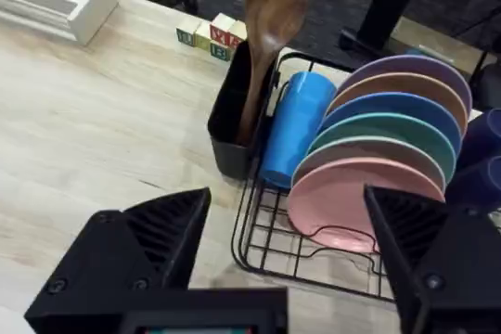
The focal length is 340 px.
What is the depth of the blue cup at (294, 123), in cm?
46.2
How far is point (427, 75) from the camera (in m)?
0.39
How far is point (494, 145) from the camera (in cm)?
44.3
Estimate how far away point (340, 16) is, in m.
1.98
